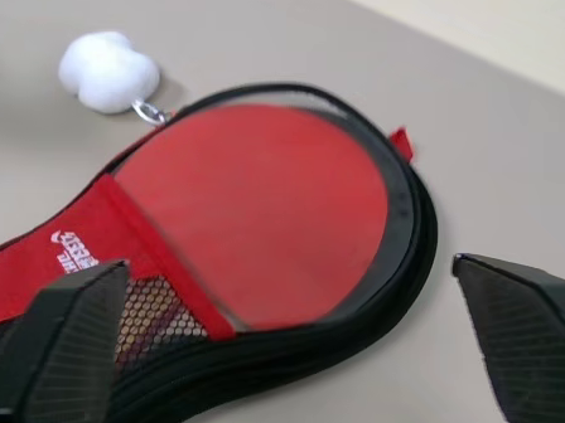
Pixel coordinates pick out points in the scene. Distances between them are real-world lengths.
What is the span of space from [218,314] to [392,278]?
0.080 meters

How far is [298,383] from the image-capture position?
222mm

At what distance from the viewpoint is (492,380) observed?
0.094 m

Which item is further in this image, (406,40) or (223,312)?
(406,40)

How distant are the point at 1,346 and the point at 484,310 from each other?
0.276ft

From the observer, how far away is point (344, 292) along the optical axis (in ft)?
0.720

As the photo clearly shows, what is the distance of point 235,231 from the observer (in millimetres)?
237

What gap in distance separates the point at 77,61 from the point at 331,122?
159 millimetres

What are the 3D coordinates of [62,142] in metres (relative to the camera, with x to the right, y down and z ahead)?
(-0.133, -0.042, 0.292)

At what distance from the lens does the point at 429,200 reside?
0.868 ft

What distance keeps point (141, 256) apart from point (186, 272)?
0.075 ft

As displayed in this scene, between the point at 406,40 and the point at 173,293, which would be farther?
the point at 406,40

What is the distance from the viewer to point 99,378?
0.266 feet

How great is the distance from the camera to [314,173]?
262 millimetres

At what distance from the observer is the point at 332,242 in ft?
0.778

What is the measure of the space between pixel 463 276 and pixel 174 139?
19.3 centimetres

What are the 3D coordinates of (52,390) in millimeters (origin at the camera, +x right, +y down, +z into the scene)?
(-31, 24, 63)

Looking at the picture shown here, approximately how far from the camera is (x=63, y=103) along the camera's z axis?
1.025 ft

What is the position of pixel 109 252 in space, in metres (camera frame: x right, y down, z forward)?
(-0.079, 0.019, 0.221)

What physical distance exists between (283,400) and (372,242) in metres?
0.084

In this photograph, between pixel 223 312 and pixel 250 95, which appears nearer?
pixel 223 312
